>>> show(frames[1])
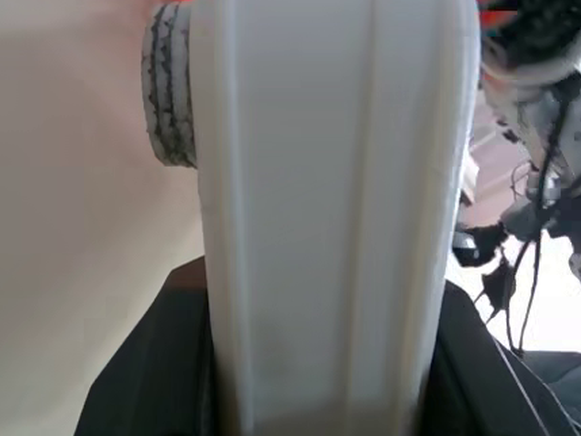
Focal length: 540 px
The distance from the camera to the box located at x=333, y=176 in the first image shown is 60 millimetres.
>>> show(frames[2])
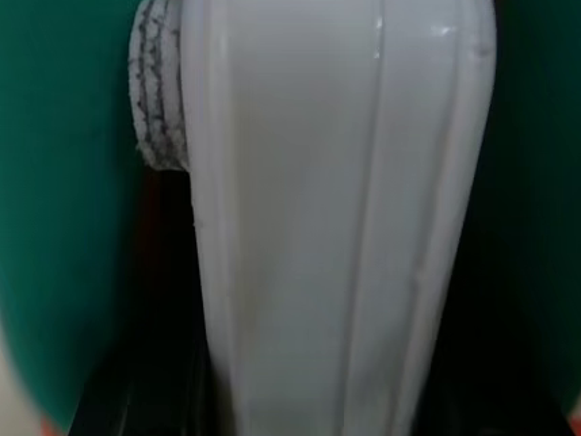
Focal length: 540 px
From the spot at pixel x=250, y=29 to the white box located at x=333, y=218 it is 20 millimetres.
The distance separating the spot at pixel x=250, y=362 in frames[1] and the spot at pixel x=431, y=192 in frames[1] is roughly 28 millimetres.
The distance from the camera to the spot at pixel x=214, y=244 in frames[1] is 62 millimetres.
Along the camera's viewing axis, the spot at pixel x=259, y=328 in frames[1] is 61 millimetres out.
